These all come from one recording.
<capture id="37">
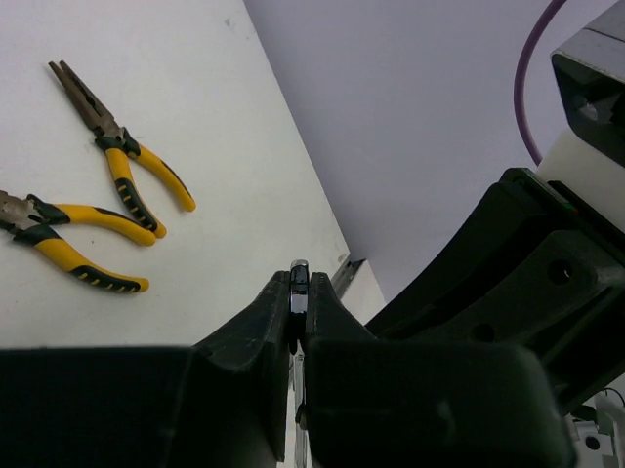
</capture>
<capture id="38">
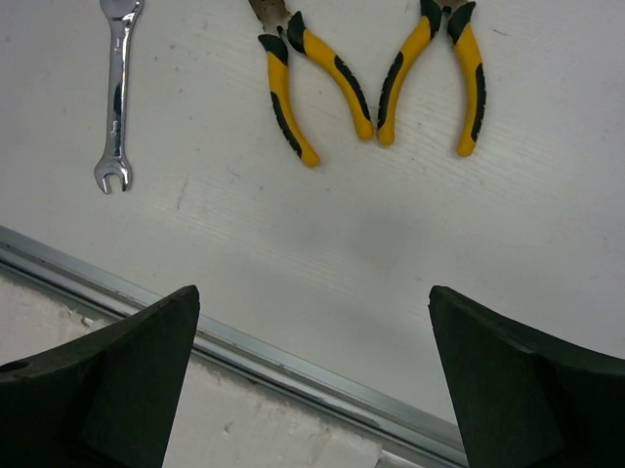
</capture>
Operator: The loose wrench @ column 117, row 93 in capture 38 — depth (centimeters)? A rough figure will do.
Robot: approximately 29 cm
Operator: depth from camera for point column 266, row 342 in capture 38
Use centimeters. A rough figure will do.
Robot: approximately 31 cm
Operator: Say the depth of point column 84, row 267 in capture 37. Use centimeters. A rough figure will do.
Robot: approximately 26 cm
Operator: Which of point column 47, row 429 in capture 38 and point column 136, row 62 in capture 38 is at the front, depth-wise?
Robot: point column 47, row 429 in capture 38
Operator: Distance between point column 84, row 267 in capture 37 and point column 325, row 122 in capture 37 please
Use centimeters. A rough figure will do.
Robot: approximately 57 cm
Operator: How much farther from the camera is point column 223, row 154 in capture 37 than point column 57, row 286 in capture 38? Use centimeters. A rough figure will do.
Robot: 15 cm
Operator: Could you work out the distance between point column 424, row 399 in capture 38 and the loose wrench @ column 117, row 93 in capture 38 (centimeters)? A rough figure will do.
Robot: approximately 33 cm
